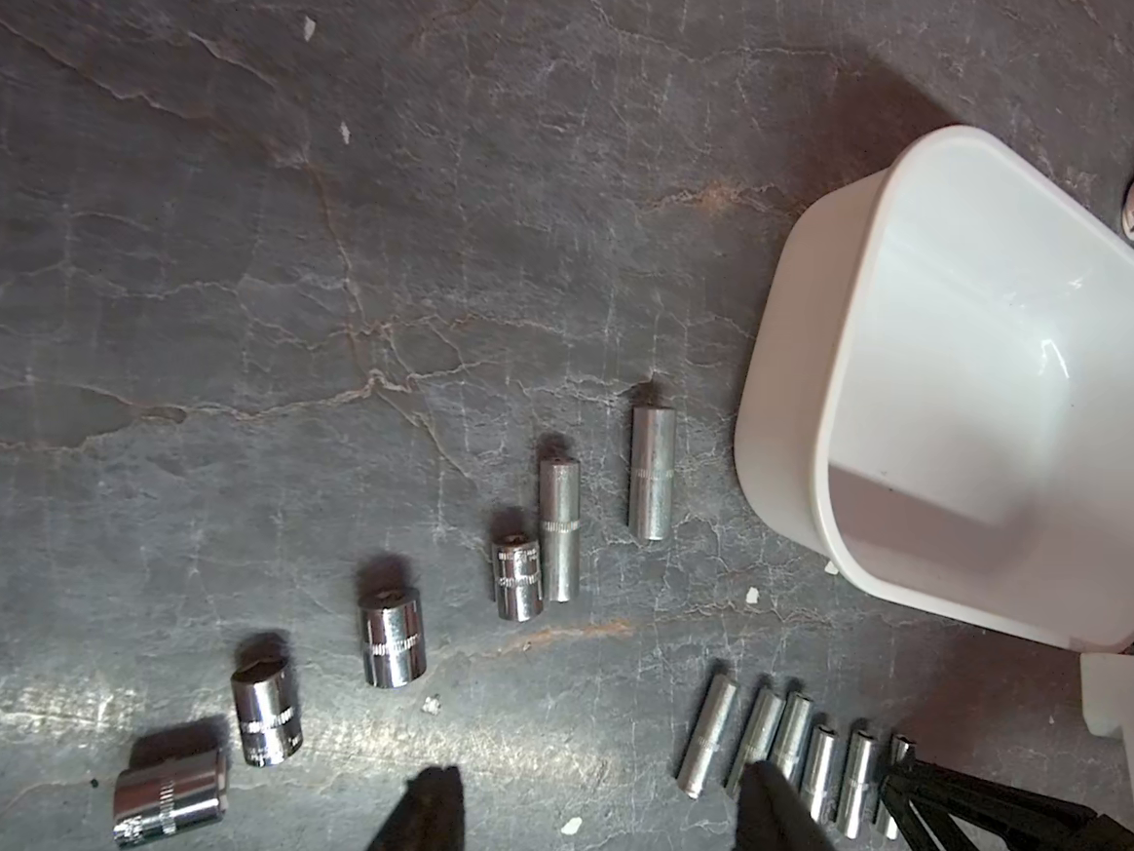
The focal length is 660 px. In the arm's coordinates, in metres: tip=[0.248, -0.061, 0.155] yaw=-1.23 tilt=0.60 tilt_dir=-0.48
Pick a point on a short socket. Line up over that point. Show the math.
Short socket: at (386, 609)
Where the gripper would land: (409, 551)
Gap right in the picture ≈ -0.010 m
Gap up in the picture ≈ -0.013 m
Picture right, in the arm's axes = (cos(yaw), sin(yaw)) = (cos(-1.23), sin(-1.23)) = (0.334, -0.942)
Picture up, in the arm's axes = (-sin(yaw), cos(yaw)) = (0.942, 0.334)
Move = gap right · picture right + gap up · picture up = -0.010 · (0.334, -0.942) + (-0.013) · (0.942, 0.334) = (-0.016, 0.005) m
Target = tip + move = (0.248, -0.061) + (-0.016, 0.005) = (0.232, -0.056) m
Distance to move = √((-0.016)² + 0.005²) = 0.017 m
Lined up before moving (within 0.02 m)? 0.017 < 0.02, so yes
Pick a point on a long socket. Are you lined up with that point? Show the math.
Long socket: at (717, 707)
Where the gripper would land: (409, 551)
Gap right in the picture ≈ 0.126 m
Gap up in the picture ≈ -0.076 m
Picture right, in the arm's axes = (cos(yaw), sin(yaw)) = (cos(-1.23), sin(-1.23)) = (0.334, -0.942)
Picture up, in the arm's axes = (-sin(yaw), cos(yaw)) = (0.942, 0.334)
Move = gap right · picture right + gap up · picture up = 0.126 · (0.334, -0.942) + (-0.076) · (0.942, 0.334) = (-0.030, -0.144) m
Target = tip + move = (0.248, -0.061) + (-0.030, -0.144) = (0.218, -0.205) m
Distance to move = √((-0.030)² + (-0.144)²) = 0.147 m
Lined up (within 0.02 m)? 0.147 ≥ 0.02, so no
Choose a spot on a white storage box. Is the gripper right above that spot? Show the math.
White storage box: at (977, 394)
Where the gripper would land: (409, 551)
Gap right in the picture ≈ 0.292 m
Gap up in the picture ≈ 0.045 m
Picture right, in the arm's axes = (cos(yaw), sin(yaw)) = (cos(-1.23), sin(-1.23)) = (0.334, -0.942)
Picture up, in the arm's axes = (-sin(yaw), cos(yaw)) = (0.942, 0.334)
Move = gap right · picture right + gap up · picture up = 0.292 · (0.334, -0.942) + 0.045 · (0.942, 0.334) = (0.140, -0.260) m
Target = tip + move = (0.248, -0.061) + (0.140, -0.260) = (0.388, -0.321) m
Distance to move = √(0.140² + (-0.260)²) = 0.295 m
Lined up (within 0.02 m)? 0.295 ≥ 0.02, so no
